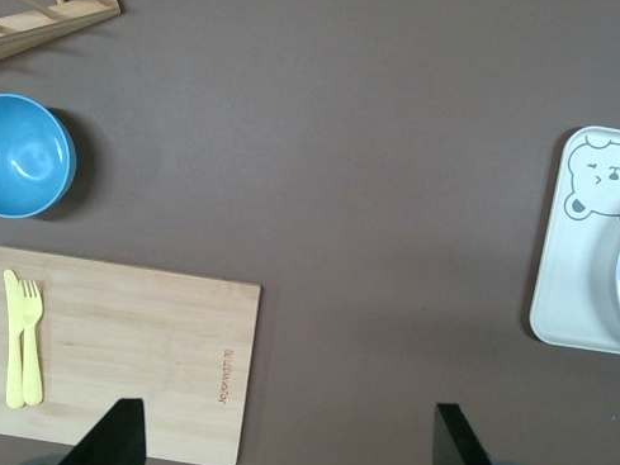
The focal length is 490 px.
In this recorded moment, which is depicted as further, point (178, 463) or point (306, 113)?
point (178, 463)

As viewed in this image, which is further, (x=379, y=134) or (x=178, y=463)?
(x=178, y=463)

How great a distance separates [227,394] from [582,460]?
45.9 centimetres

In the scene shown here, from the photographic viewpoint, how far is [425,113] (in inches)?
22.87

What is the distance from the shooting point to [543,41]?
57.0cm

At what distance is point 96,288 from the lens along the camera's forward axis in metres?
0.60

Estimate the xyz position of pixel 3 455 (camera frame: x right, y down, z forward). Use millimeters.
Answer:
(-395, 288, 629)

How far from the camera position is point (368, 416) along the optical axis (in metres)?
0.61

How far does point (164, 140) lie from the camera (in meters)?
0.59

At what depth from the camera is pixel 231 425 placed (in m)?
0.61

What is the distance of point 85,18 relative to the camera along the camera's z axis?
0.56 meters

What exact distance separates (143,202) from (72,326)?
176 millimetres

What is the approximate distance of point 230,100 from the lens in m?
0.58

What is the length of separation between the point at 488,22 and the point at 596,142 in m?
0.19

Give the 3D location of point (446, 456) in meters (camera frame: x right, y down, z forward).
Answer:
(0.038, 0.062, 0.133)

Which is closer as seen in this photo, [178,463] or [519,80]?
[519,80]

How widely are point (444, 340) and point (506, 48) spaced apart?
35.6 cm

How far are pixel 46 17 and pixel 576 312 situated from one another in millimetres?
706

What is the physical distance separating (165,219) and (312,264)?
18.6 cm

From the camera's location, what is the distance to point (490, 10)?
0.57 metres

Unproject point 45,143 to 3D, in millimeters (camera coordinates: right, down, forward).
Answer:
(-309, -103, 579)
